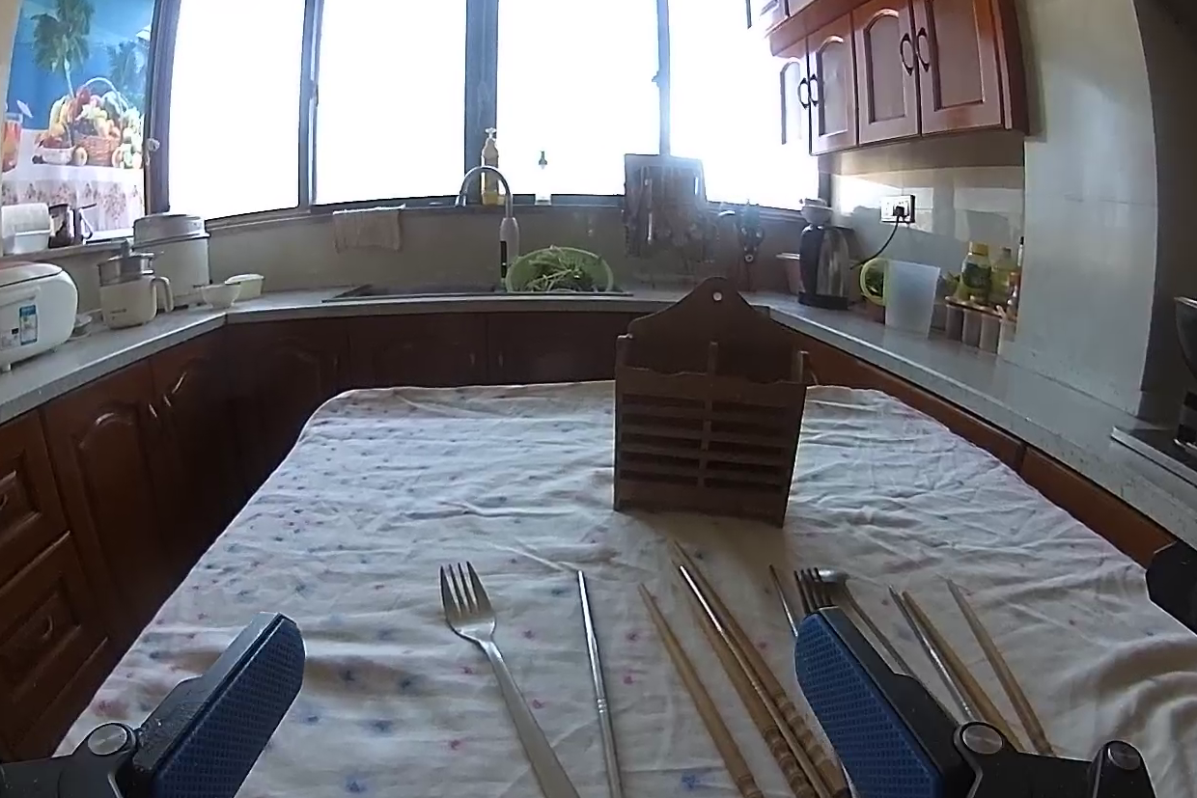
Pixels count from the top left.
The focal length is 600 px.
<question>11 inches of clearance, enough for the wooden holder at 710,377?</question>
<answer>Yes.</answer>
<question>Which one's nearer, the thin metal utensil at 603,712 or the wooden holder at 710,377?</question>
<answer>The thin metal utensil.</answer>
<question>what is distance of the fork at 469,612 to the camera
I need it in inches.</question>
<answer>13.6 inches.</answer>
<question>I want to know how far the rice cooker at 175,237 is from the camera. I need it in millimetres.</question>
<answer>1497 millimetres.</answer>
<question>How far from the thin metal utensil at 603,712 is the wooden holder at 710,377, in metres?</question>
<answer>0.258 metres.</answer>
